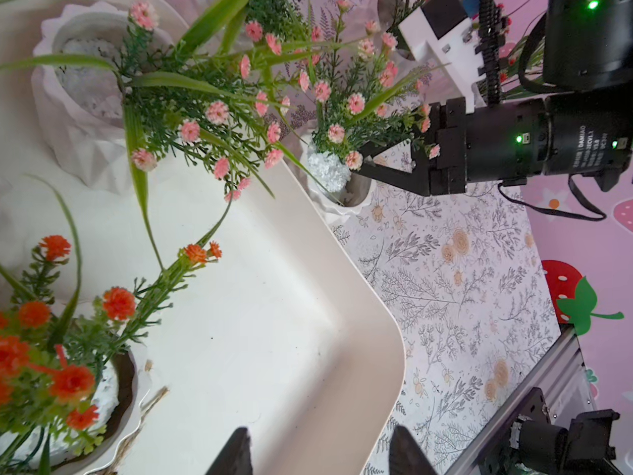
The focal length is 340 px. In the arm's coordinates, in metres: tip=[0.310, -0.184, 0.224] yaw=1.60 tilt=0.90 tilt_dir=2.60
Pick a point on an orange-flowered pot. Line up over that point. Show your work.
Orange-flowered pot: at (72, 405)
Going straight down, the gripper lands at: (175, 375)
Offset right in the picture: about -0.061 m
Offset up in the picture: about 0.009 m, ignoring height (the point only appears below the landing spot because of the viewpoint)
Picture right, in the arm's axes = (cos(yaw), sin(yaw)) = (cos(1.60), sin(1.60)) = (-0.029, 1.000)
Picture up, in the arm's axes = (-sin(yaw), cos(yaw)) = (-1.000, -0.029)
Move = offset right * picture right + offset up * picture up = -0.061 * (-0.029, 1.000) + 0.009 * (-1.000, -0.029) = (-0.007, -0.061) m
Target = tip + move = (0.310, -0.184) + (-0.007, -0.061) = (0.303, -0.245) m
Length of the move = sqrt((-0.007)^2 + (-0.061)^2) = 0.061 m
Lined up already (within 0.02 m)? 0.061 >= 0.02, so no
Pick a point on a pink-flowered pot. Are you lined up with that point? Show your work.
Pink-flowered pot: at (83, 74)
Going straight down, the gripper lands at: (175, 375)
Offset right in the picture: about -0.081 m
Offset up in the picture: about 0.163 m
Picture right, in the arm's axes = (cos(yaw), sin(yaw)) = (cos(1.60), sin(1.60)) = (-0.029, 1.000)
Picture up, in the arm's axes = (-sin(yaw), cos(yaw)) = (-1.000, -0.029)
Move = offset right * picture right + offset up * picture up = -0.081 * (-0.029, 1.000) + 0.163 * (-1.000, -0.029) = (-0.161, -0.086) m
Target = tip + move = (0.310, -0.184) + (-0.161, -0.086) = (0.149, -0.270) m
Length of the move = sqrt((-0.161)^2 + (-0.086)^2) = 0.183 m
Lined up (within 0.02 m)? 0.183 >= 0.02, so no
